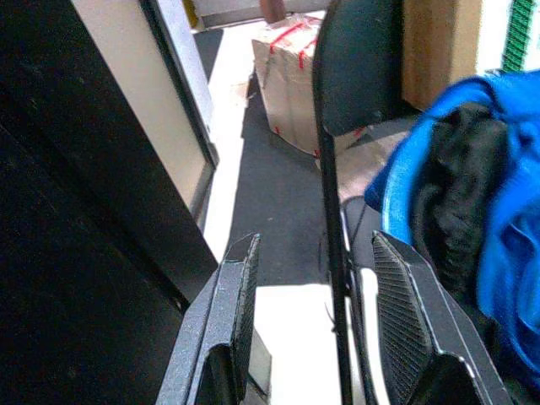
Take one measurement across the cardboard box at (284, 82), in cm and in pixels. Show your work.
Actual span ≈ 35.8 cm
Endpoints: (284, 139), (286, 19)
Apparent span = √((286 - 284)² + (139 - 19)²) = 120 px
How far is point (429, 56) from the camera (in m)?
0.298
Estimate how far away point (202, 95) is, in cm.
108.5
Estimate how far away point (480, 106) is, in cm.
21.5
